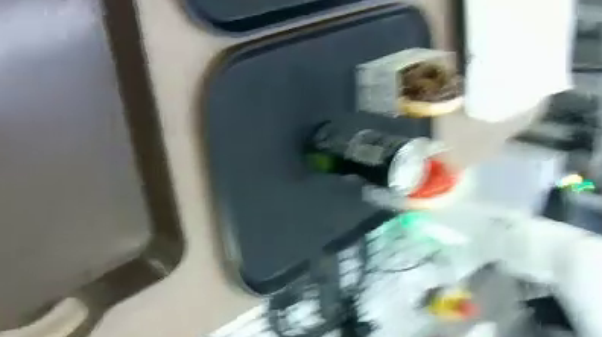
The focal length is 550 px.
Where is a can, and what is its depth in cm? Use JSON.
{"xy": [385, 161], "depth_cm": 49.1}
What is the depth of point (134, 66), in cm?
40.4
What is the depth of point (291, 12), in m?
0.501
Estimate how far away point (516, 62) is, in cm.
80.8
